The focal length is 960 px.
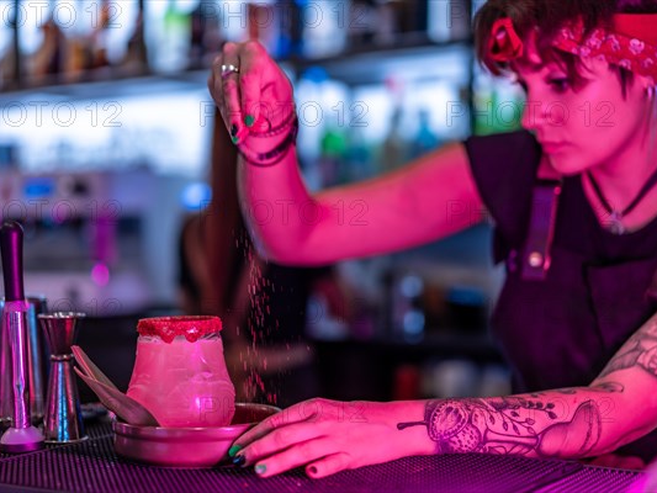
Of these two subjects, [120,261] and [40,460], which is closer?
[40,460]

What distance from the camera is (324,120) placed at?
3.76m

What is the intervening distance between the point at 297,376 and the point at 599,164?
5.29 ft

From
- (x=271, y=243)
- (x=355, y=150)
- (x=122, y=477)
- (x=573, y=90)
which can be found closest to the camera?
(x=122, y=477)

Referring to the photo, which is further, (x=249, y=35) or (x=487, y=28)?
(x=249, y=35)

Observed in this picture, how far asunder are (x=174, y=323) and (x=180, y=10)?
11.0ft

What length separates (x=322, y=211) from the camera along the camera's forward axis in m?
1.86

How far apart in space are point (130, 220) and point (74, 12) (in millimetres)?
1153

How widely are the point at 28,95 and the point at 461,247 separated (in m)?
2.28

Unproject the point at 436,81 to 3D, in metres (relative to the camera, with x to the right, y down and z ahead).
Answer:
(0.42, -0.64, 3.72)

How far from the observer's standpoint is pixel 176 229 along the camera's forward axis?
421 cm

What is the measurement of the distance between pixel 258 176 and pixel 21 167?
3442mm

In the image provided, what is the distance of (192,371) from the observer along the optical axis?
3.55ft

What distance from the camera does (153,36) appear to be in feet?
14.0

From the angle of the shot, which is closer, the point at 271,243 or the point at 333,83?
the point at 271,243

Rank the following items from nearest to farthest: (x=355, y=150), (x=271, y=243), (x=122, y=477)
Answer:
(x=122, y=477), (x=271, y=243), (x=355, y=150)

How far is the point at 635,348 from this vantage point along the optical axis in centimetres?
142

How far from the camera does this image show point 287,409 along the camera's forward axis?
1.06 metres

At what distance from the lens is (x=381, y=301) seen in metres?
3.74

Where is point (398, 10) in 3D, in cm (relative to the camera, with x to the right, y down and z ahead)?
(26, -88, 356)

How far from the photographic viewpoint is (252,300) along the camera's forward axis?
289cm

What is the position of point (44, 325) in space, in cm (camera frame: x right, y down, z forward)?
(-36, 10, 120)

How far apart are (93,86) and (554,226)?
3.14 metres
